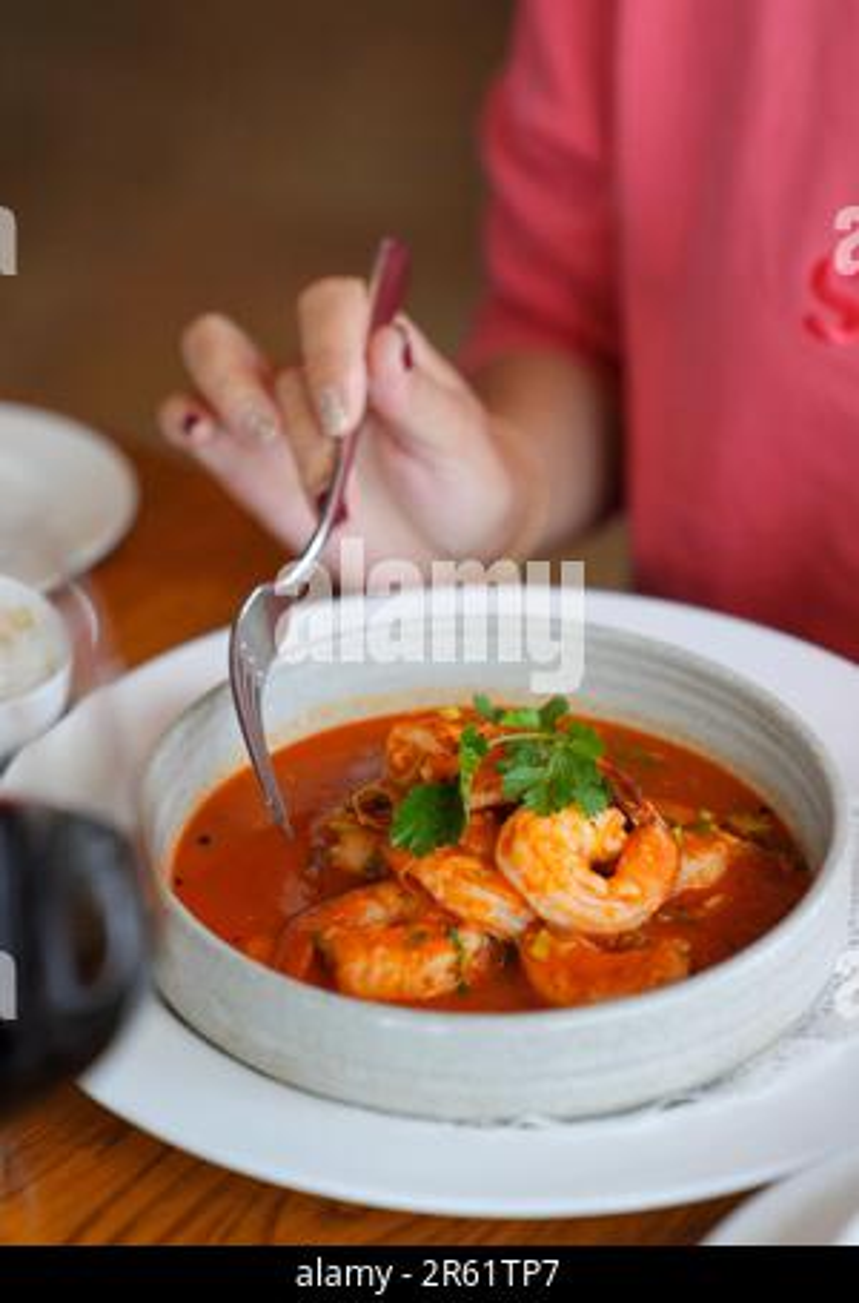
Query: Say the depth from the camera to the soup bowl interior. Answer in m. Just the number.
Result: 0.772
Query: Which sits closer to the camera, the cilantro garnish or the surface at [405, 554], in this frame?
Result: cilantro garnish
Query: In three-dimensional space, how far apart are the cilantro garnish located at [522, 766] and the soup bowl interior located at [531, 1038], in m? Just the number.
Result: 0.107
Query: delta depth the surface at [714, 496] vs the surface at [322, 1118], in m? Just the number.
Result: 0.416
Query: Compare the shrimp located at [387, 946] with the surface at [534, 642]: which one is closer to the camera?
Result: shrimp located at [387, 946]
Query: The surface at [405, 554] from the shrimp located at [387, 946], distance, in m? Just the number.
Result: 0.355
